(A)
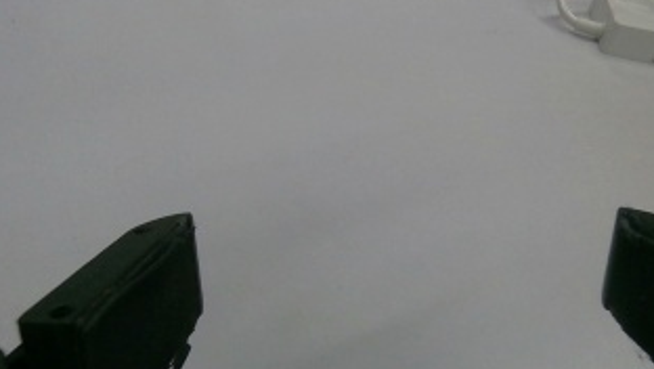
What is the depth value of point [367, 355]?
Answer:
15.9 cm
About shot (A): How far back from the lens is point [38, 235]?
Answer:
19.1 cm
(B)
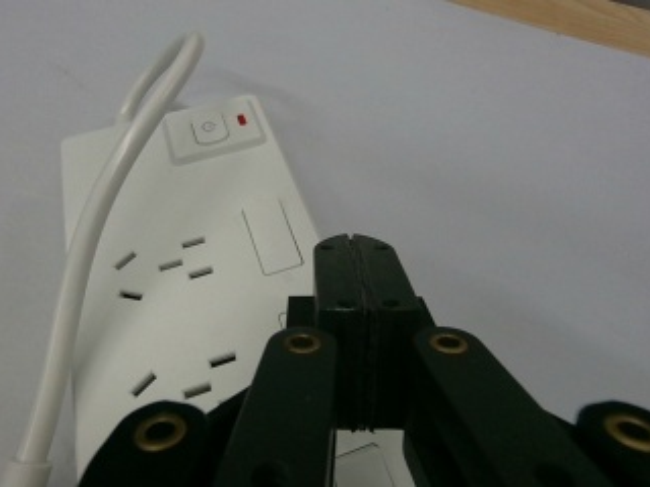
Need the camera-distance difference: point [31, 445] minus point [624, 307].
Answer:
-5.9 cm
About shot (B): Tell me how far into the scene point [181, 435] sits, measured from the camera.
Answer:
5.6 cm
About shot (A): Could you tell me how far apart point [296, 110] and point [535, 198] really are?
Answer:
13.6 cm
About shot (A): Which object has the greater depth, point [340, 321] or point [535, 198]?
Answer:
point [535, 198]
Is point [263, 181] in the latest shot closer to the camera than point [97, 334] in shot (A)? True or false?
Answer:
false
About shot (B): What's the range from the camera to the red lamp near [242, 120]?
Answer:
18.1 cm
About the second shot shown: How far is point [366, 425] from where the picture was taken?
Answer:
8.0 cm
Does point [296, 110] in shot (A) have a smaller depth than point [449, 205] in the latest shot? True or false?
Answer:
false
